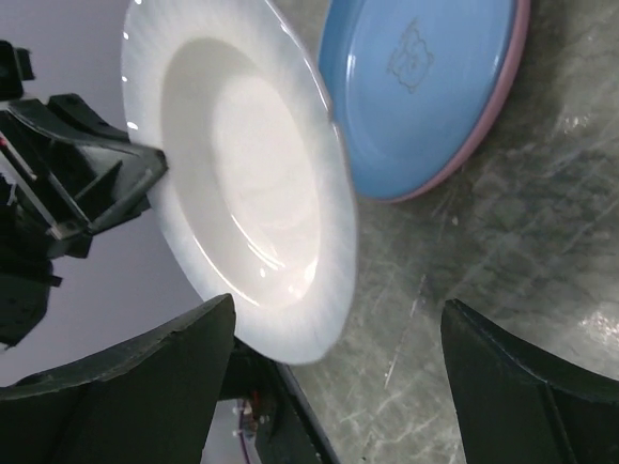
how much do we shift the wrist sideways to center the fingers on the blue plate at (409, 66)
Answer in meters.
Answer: 0.046 m right
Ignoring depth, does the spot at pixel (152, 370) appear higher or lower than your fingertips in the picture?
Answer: lower
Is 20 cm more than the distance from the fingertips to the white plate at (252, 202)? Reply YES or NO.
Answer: YES
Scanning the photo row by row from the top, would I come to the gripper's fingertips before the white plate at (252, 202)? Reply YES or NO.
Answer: NO
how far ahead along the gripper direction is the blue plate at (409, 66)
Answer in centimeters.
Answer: approx. 21.2 cm
